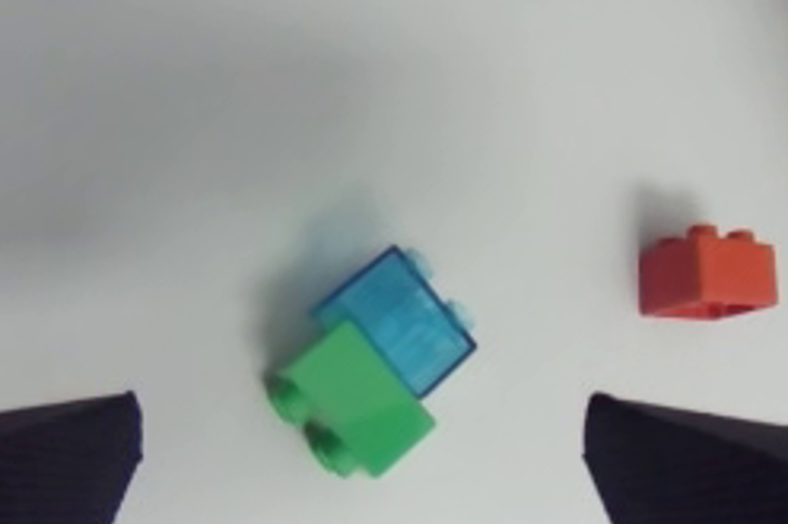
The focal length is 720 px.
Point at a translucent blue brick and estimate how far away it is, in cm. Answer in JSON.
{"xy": [417, 331], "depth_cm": 16.3}
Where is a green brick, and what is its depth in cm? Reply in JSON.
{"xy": [341, 395], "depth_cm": 15.4}
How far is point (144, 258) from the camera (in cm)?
18.1
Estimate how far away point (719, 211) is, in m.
0.233
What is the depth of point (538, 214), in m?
0.213
